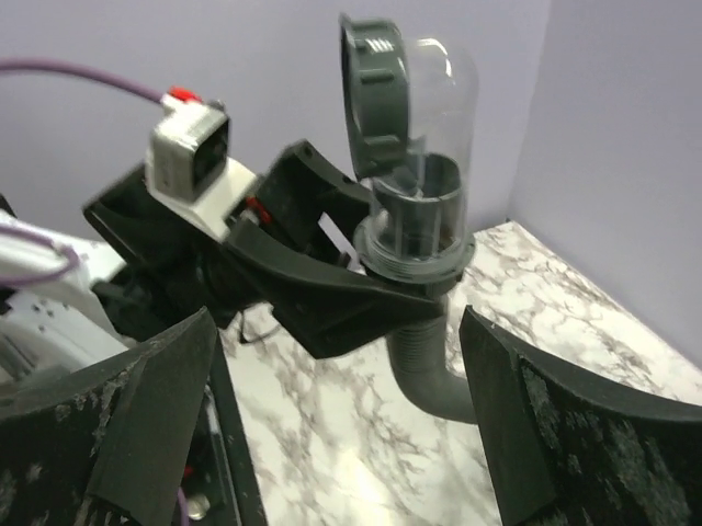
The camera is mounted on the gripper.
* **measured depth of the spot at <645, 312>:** 77 centimetres
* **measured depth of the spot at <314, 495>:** 58 centimetres
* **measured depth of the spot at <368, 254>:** 25 centimetres
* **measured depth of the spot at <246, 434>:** 65 centimetres
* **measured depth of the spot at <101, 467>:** 8 centimetres
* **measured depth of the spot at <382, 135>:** 18 centimetres
